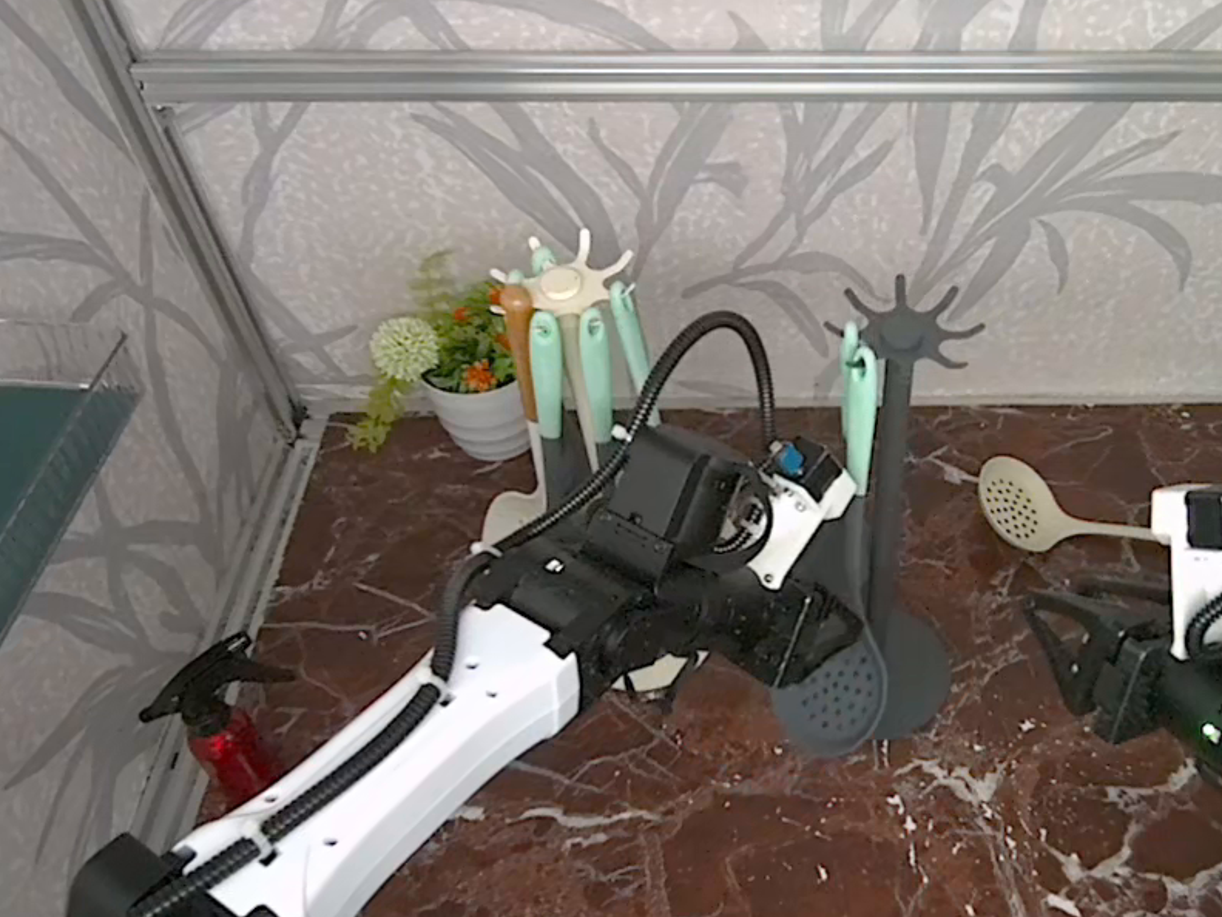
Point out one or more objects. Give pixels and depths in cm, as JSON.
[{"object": "cream skimmer wooden handle", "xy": [519, 300], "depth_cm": 72.7}, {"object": "white pot with flowers", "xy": [471, 400], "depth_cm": 109.7}, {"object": "cream utensil rack", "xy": [573, 287], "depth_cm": 74.3}]
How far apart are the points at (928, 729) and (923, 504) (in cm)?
25.6
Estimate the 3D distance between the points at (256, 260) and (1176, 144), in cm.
88.4
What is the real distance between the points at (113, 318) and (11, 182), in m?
0.152
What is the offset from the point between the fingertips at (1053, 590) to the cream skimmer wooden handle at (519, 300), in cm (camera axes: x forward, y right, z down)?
2.4, -33.6, -18.4
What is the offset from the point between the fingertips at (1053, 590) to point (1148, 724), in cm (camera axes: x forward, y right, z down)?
-6.6, 3.8, 7.0
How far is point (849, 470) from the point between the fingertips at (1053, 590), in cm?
14.8
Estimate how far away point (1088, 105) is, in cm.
101.5
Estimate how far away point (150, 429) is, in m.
1.032
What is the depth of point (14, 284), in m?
0.848
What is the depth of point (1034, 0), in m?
0.935
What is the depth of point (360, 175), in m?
1.049
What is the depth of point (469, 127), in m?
1.014
